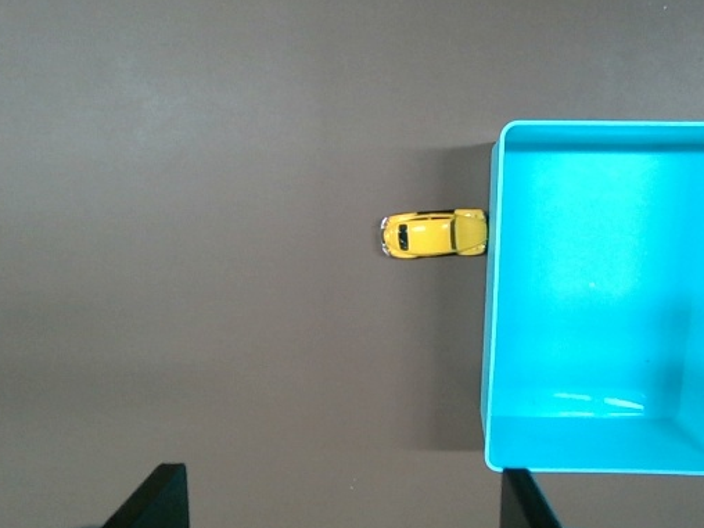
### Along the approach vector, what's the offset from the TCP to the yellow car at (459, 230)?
15.0 in.

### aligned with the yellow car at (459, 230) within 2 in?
Nope.

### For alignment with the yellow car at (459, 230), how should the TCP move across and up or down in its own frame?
Right by 3.5 in, up by 2.8 in.

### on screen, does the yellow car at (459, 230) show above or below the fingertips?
Above.

